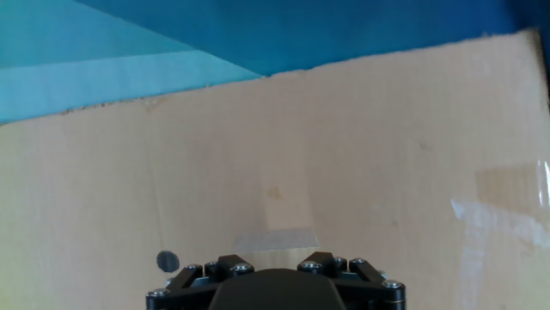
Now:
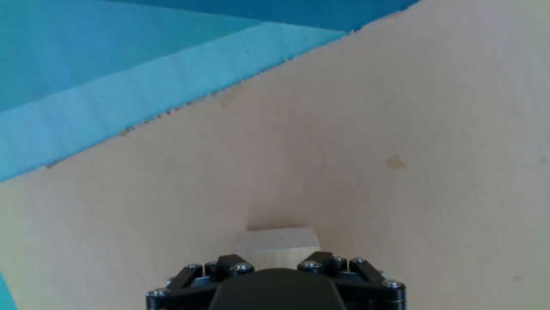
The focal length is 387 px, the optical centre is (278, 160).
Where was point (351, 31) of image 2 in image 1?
[263, 76]
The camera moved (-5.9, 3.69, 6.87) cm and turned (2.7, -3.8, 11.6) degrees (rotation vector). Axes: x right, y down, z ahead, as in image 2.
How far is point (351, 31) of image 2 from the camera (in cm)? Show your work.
In image 1: (263, 76)
Lens distortion: small
Without the rotation = (263, 76) rotated by (-2.7, 3.8, -11.6) degrees = (274, 97)
Parallax in x = 274 - 351 = -77 px
Pixels from centre = 274 - 278 = -4 px
Depth = (focal length * move right - pixels from centre * move ahead) / parallax = (387 * (-5.9) - (-4) * 6.87) / (-77) = (-2283.3 - (-27.48)) / (-77) = -2255.82 / (-77) = 29.3 cm
